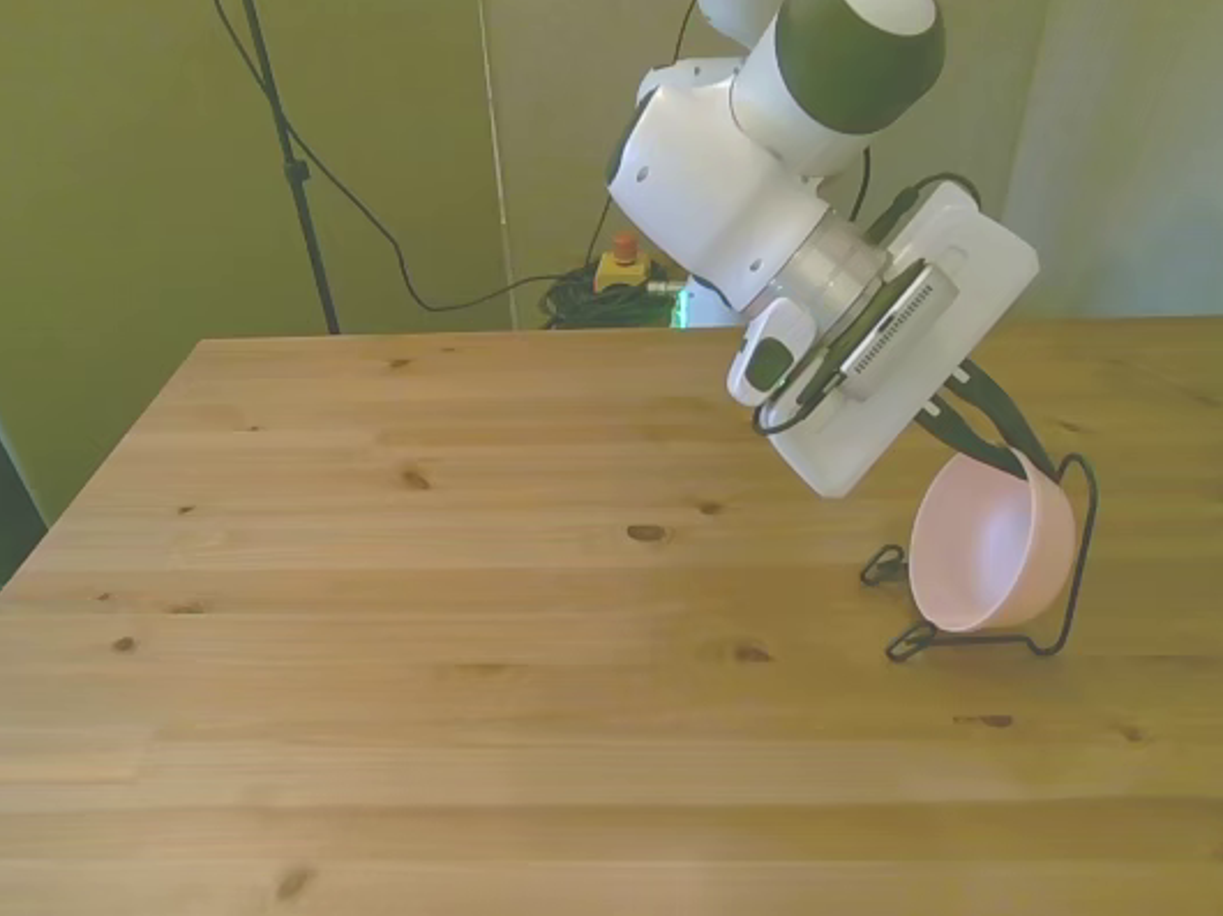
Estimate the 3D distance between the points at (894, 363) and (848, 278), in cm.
6.6
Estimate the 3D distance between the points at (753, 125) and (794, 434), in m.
0.194
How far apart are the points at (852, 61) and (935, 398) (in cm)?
20.9
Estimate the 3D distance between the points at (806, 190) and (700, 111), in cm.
8.5
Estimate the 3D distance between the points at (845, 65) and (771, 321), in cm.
14.8
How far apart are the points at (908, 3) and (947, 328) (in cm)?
18.8
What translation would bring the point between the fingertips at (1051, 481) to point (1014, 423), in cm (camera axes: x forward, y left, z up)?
-1.2, 2.9, 3.7
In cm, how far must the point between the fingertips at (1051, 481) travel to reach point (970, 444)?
6.0
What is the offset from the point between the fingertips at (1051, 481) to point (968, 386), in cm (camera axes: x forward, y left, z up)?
-1.2, 5.7, 6.0
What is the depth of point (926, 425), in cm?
57.1
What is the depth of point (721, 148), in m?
0.543
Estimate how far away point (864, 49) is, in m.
0.494
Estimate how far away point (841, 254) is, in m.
0.539
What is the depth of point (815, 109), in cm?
52.6
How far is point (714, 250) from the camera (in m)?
0.549
